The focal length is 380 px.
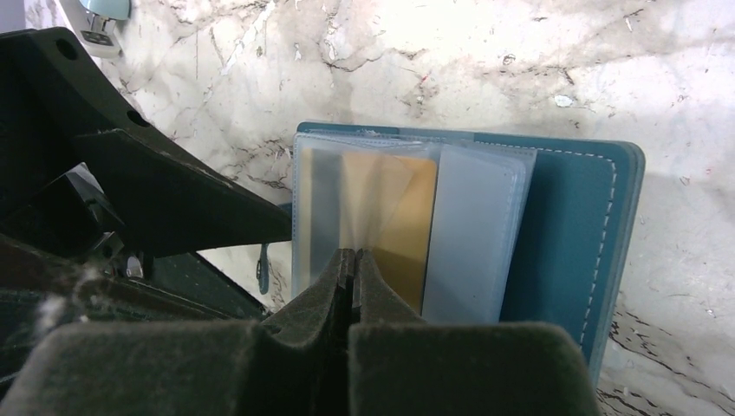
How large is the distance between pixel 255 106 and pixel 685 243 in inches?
7.89

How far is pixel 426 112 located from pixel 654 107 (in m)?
0.074

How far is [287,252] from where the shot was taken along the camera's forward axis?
0.703 feet

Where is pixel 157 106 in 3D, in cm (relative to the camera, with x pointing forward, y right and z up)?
(28.2, -16.1, 7.9)

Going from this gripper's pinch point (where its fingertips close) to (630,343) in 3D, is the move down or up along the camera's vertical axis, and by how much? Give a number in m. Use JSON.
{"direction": "down", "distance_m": 0.023}

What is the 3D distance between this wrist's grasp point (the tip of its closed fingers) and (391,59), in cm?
8.3

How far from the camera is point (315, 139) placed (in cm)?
14.2

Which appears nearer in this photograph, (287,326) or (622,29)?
(287,326)

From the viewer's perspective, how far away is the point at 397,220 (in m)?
0.140

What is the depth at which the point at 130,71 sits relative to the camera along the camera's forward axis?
0.302 m

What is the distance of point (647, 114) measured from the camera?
10.7 centimetres

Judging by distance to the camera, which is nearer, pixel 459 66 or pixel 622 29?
pixel 622 29

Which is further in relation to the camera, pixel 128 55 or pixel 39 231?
pixel 128 55

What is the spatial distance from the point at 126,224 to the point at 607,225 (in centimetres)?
18.1

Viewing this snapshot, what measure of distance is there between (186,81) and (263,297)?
0.505 ft

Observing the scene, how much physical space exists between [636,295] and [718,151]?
46mm

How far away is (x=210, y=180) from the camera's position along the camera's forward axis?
154mm

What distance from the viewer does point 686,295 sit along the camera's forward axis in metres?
0.108

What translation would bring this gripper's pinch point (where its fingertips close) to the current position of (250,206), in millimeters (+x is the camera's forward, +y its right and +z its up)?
(12, -46, 20)

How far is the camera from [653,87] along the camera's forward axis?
0.106m

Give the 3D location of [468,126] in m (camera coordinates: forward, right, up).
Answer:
(0.140, 0.037, 0.031)

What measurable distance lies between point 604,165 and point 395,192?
0.223ft

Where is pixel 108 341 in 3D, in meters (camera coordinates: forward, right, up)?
(0.033, -0.023, -0.012)

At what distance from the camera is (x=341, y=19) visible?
16.8cm

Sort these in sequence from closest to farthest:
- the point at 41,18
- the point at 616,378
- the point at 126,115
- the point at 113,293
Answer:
the point at 113,293
the point at 616,378
the point at 126,115
the point at 41,18

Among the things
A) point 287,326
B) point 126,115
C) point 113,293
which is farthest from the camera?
point 126,115

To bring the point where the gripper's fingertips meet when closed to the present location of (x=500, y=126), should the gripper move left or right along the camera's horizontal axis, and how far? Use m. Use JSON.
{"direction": "right", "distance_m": 0.052}
